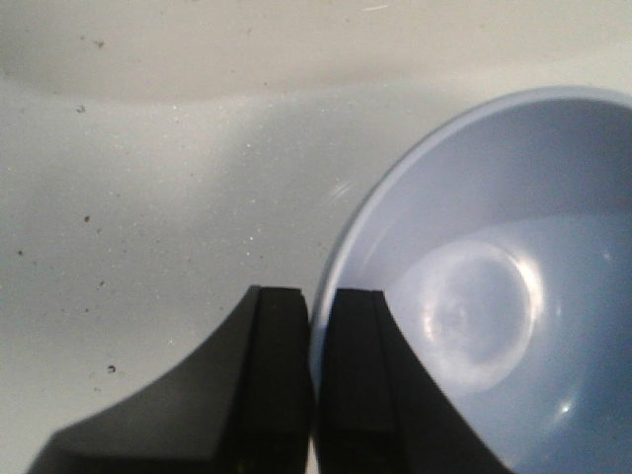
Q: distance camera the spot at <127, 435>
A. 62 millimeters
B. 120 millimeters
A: A. 62 millimeters
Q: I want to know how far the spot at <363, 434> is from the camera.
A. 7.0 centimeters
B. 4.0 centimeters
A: A. 7.0 centimeters
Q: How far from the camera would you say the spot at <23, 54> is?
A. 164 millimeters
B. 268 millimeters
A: A. 164 millimeters
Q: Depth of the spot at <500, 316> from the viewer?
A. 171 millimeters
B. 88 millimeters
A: A. 171 millimeters
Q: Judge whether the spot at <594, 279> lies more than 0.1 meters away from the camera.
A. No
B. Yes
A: B. Yes
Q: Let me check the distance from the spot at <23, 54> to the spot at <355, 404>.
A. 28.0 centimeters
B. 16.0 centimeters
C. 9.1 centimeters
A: B. 16.0 centimeters
